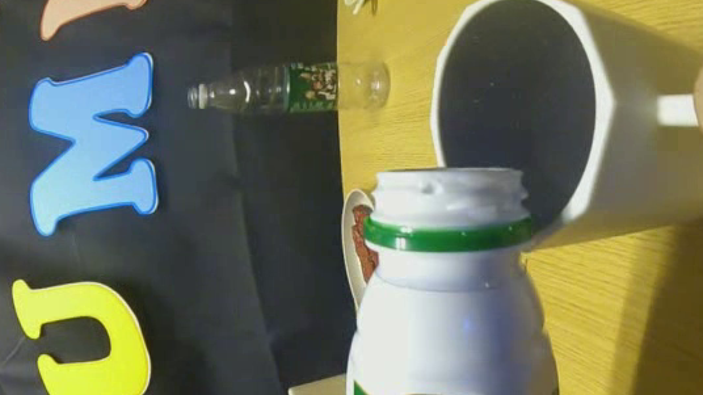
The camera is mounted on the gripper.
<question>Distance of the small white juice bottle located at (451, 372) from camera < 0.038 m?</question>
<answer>Nope</answer>
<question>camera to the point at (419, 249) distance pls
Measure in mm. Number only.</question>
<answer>84</answer>
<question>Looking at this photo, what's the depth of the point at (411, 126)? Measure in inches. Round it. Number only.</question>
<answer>16</answer>
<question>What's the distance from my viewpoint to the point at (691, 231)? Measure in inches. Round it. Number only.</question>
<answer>5</answer>
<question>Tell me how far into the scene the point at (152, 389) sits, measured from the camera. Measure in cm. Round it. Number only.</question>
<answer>70</answer>
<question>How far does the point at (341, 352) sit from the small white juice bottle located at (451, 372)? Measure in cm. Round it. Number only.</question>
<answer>76</answer>
